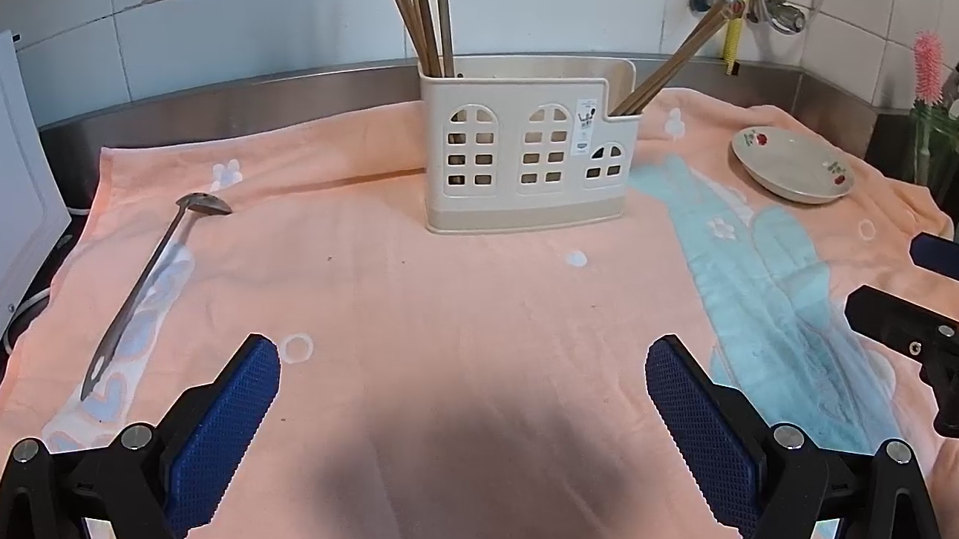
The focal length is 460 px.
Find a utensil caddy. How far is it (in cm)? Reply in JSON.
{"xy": [525, 147], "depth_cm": 36.7}
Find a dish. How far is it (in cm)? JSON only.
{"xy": [798, 168], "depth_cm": 50.1}
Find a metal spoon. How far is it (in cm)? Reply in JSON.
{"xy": [208, 204], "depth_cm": 39.0}
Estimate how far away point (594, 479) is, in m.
0.216
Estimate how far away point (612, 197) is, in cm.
41.8
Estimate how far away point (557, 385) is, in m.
0.272
